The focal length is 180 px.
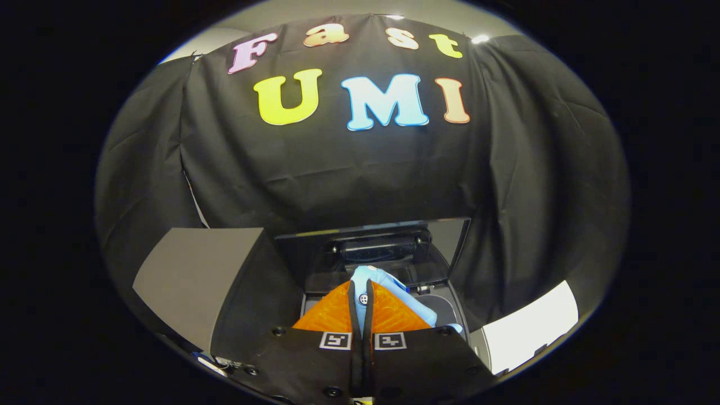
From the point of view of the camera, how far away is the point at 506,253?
0.688 meters

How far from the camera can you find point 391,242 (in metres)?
0.337

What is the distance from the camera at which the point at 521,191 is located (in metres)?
0.602

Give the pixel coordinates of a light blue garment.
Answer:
[394, 289]

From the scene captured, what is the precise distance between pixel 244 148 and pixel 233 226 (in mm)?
464

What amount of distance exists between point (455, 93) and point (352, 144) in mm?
613

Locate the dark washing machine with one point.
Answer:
(444,306)

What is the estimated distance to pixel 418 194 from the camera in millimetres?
896

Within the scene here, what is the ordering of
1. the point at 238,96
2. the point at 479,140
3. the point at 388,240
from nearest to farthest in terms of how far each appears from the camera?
the point at 388,240, the point at 238,96, the point at 479,140

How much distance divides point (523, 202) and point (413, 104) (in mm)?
703

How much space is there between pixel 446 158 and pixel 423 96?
372mm

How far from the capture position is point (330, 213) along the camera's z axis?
2.905ft

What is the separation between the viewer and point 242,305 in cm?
18.4

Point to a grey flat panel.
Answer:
(191, 275)

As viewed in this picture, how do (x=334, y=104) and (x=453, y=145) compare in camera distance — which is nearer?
(x=334, y=104)

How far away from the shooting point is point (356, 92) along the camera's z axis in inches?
24.90

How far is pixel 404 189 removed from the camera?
869mm

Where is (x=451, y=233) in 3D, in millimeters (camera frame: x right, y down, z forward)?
(170, 54, 338)

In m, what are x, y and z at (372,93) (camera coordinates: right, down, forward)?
(0.028, -0.575, 0.637)

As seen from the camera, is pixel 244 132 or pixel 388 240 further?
pixel 244 132
